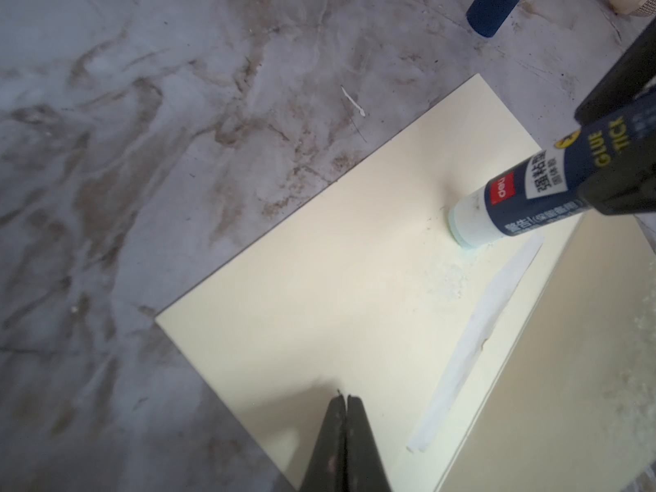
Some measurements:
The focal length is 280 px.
Input: Which is further off, the surface at (x=394, y=281) or the surface at (x=206, y=464)?
Output: the surface at (x=394, y=281)
Input: How far away from the viewer does the surface at (x=267, y=266) sit?
Output: 106 mm
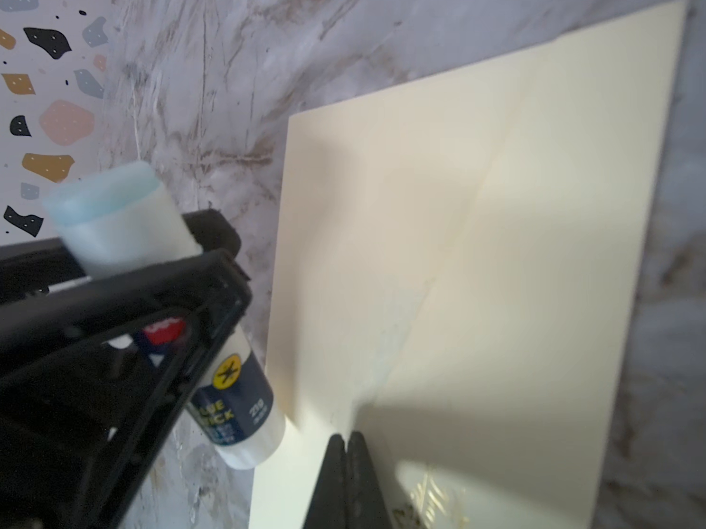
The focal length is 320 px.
Input: Which is further off, the surface at (x=215, y=472) or the surface at (x=213, y=434)?
Output: the surface at (x=215, y=472)
Input: How far away from the viewer does the surface at (x=585, y=500) sit?
Output: 61 mm
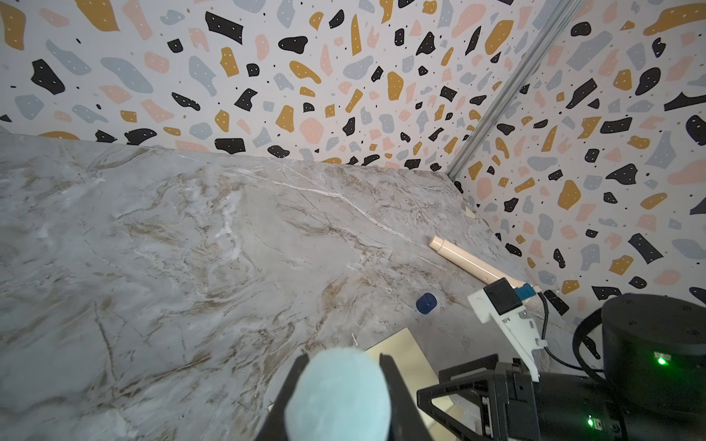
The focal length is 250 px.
Input: Which is further off, the surface at (x=516, y=378) or the surface at (x=98, y=161)?
Output: the surface at (x=98, y=161)
Input: How far away from the viewer does the surface at (x=442, y=313) sit?
Output: 429 mm
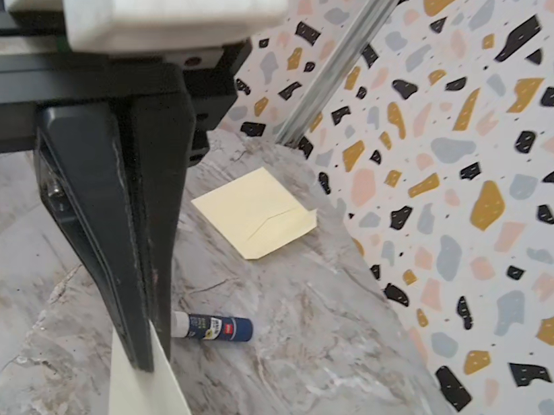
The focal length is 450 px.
Input: How far away from the viewer does the surface at (x=305, y=285) sit?
Output: 663 mm
